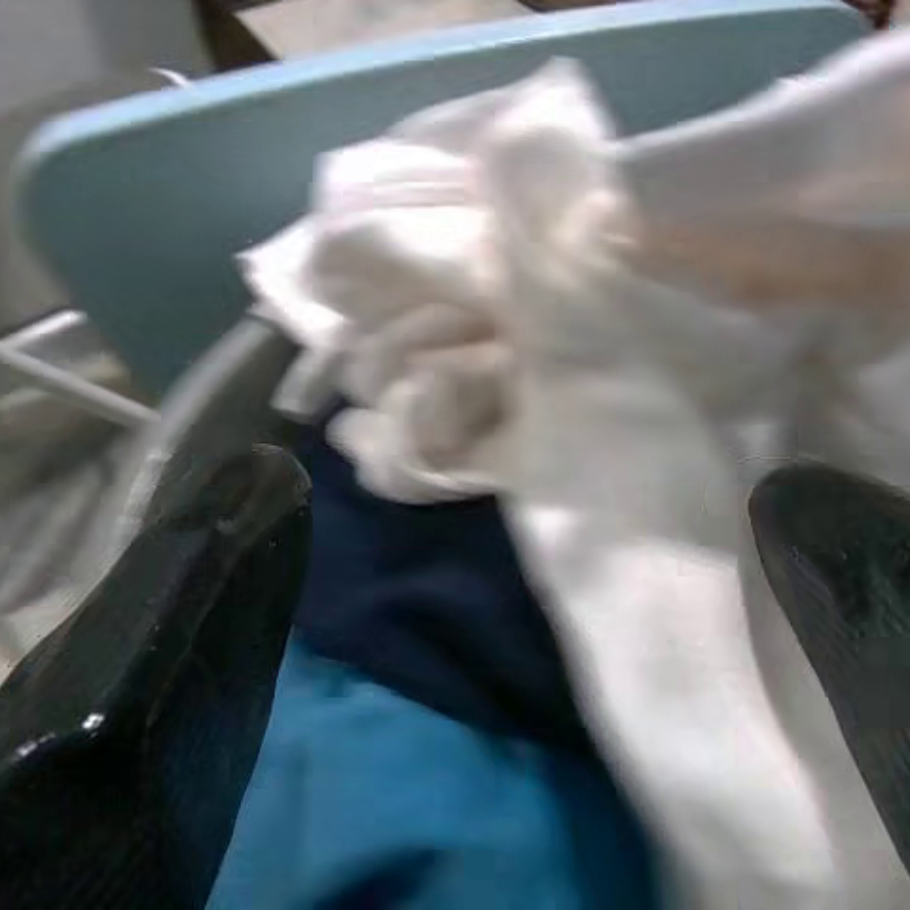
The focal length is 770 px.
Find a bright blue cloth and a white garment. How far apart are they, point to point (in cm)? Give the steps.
Bright blue cloth: pixel (378, 804), depth ≈ 12.4 cm
White garment: pixel (590, 327), depth ≈ 12.5 cm
Difference across the image ≈ 8.5 cm
Depth difference = 12.5 - 12.4 = 0.1 cm
Straight-line distance = √(difference across the image² + depth difference²) = √(8.5² + 0.1²) = 8.5 cm
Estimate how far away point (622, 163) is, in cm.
11.3
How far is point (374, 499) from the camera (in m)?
0.167
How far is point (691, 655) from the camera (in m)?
0.112
